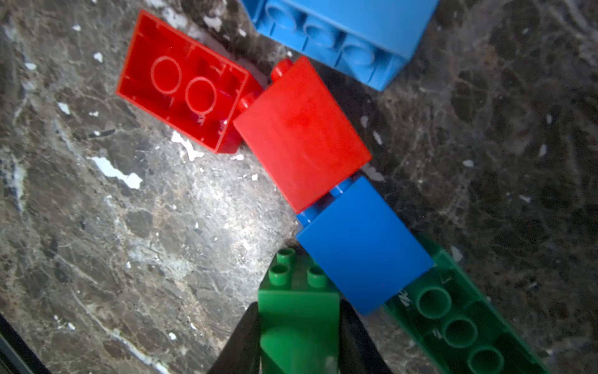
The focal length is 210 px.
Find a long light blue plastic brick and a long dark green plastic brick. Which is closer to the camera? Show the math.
Long light blue plastic brick: pixel (362, 36), depth ≈ 6.4 cm
Long dark green plastic brick: pixel (441, 308), depth ≈ 8.5 cm
Compare the depths: 6.4 < 8.5
Answer: long light blue plastic brick
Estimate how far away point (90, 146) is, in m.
0.116
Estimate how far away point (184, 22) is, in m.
0.100
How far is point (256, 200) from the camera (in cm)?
10.9
